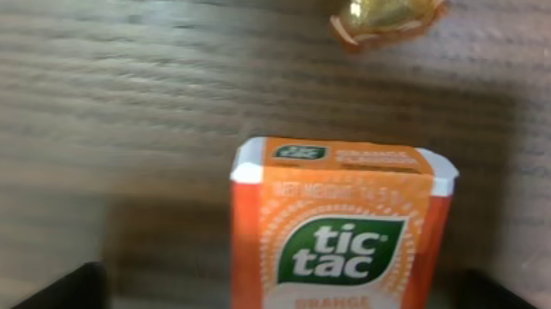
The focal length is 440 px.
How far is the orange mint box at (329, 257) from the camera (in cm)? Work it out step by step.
Actual span ~ 3.8 cm
Endpoints: (233, 257), (435, 257)
Span in pixels = 435 - 233 = 202 px
Depth = focal length * actual span / span in pixels = 440 * 3.8 / 202 = 8.3 cm
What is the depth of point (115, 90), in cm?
8.6
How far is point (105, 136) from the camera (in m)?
0.089
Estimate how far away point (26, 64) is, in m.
0.085
